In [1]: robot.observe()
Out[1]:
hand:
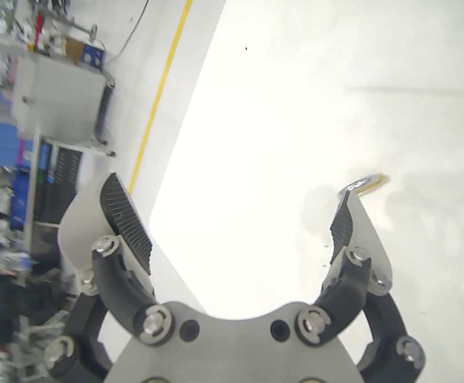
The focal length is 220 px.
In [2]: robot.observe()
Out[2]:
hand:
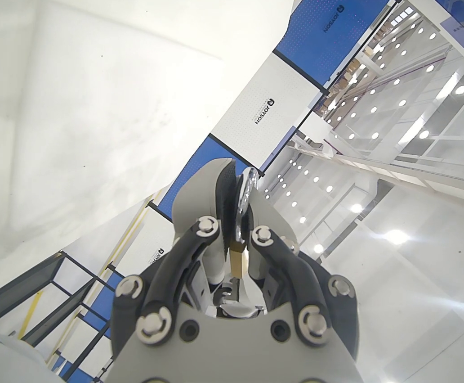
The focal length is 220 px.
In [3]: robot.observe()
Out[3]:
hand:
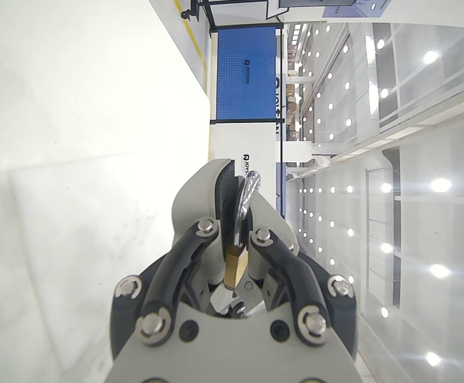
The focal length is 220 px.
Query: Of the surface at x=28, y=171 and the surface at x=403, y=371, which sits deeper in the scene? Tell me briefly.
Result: The surface at x=403, y=371, by depth.
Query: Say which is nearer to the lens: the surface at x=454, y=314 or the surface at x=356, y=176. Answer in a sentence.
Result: I'd say the surface at x=454, y=314.
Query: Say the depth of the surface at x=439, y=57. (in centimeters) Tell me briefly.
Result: 469.0 centimetres from the camera.
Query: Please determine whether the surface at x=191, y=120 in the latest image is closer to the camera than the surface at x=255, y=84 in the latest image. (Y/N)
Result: Y
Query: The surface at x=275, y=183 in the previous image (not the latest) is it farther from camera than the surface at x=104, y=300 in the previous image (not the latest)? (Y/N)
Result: Y
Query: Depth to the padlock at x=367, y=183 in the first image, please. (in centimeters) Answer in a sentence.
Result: I'd estimate 21.1 centimetres.
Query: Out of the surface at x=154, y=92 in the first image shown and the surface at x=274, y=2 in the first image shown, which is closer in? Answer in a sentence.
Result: The surface at x=274, y=2 in the first image shown is the nearer one.
